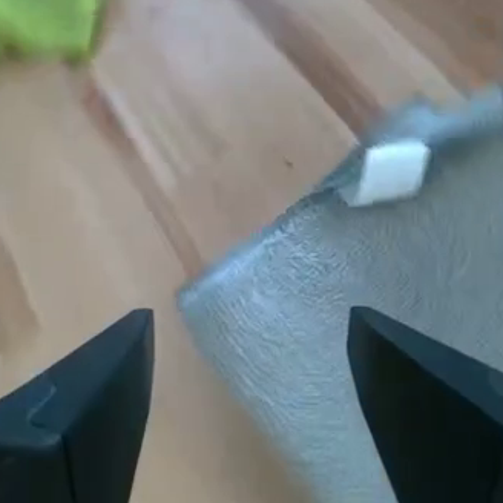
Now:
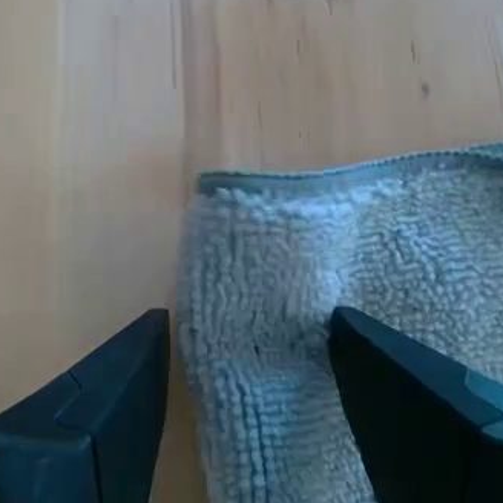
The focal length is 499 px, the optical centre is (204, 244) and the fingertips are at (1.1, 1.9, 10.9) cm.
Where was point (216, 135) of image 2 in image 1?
[195, 258]
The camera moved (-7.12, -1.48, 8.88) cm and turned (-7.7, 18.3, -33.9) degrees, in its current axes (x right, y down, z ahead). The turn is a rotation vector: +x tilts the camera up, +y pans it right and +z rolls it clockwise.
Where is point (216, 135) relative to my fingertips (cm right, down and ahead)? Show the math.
In image 1: (195, 258)
Lens distortion: small
With the camera's turn undone = (195, 258) rotated by (7.7, -18.3, 33.9) degrees = (51, 137)
Disparity in x = 51 − 216 = -165 px
Pixels from centre = 51 − 204 = -153 px
Depth = (focal length × move right − pixels from centre × move ahead) ÷ disparity = (499 × (-7.12) − (-153) × 8.88) ÷ (-165) = (-3552.88 − (-1358.64)) ÷ (-165) = -2194.24 ÷ (-165) = 13.3 cm
Right of the camera = (x − centre x) × depth ÷ focal length = (216 − 204) × 13.3 ÷ 499 = 0.3 cm
Down from the camera = (y − centre y) × depth ÷ focal length = (135 − 244) × 13.3 ÷ 499 = -2.9 cm
From the fingertips = (right, down, depth) − fingertips = (0.3, -2.9, 13.3) − (1.1, 1.9, 10.9) = (-0.8, -4.8, 2.4) cm
Between the fingers? no
